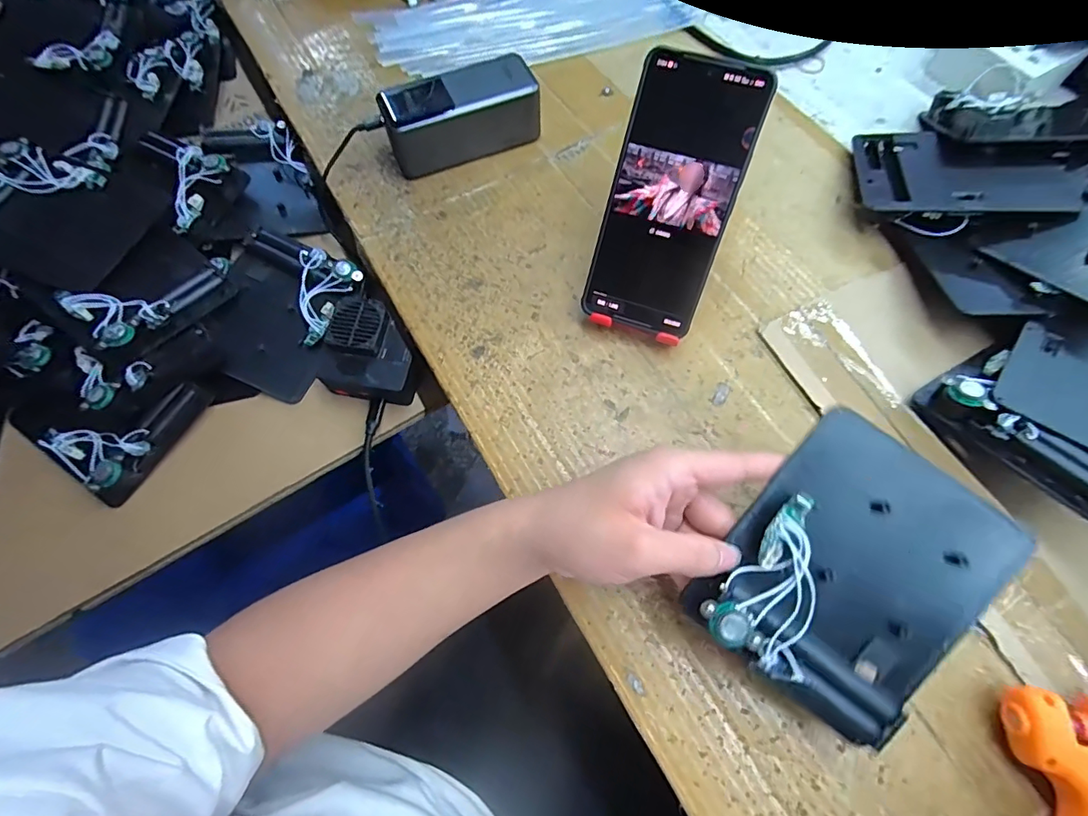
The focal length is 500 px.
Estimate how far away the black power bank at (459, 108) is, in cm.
42.5
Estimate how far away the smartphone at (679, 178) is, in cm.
32.0
